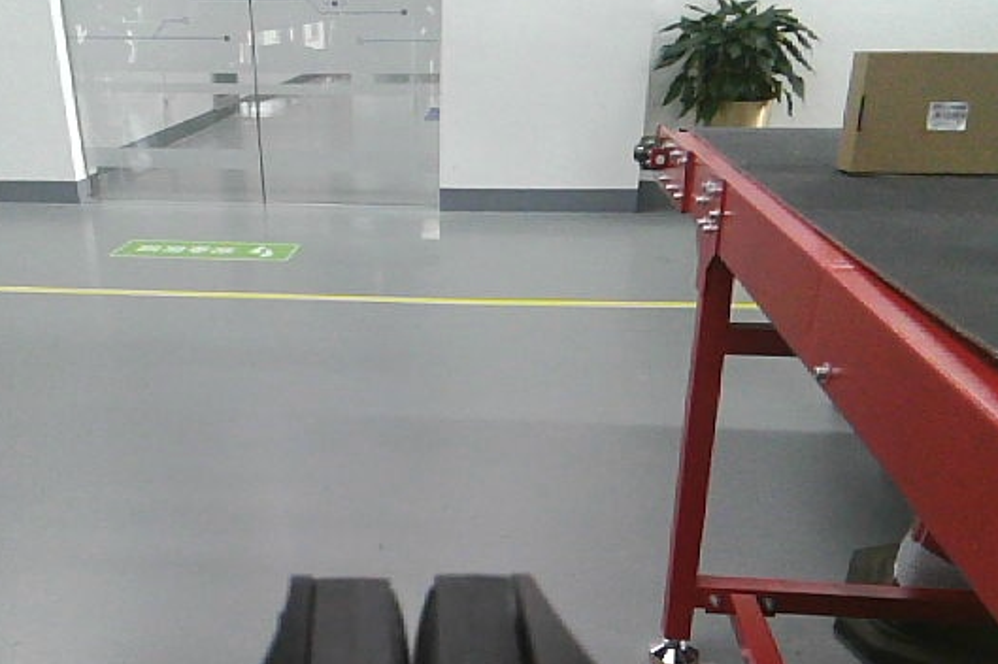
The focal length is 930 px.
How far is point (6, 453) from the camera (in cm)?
222.2
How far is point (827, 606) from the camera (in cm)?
144.0
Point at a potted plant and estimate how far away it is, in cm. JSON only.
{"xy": [738, 53], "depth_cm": 417.9}
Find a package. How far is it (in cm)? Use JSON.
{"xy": [927, 112], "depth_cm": 124.9}
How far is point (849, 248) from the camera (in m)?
0.911
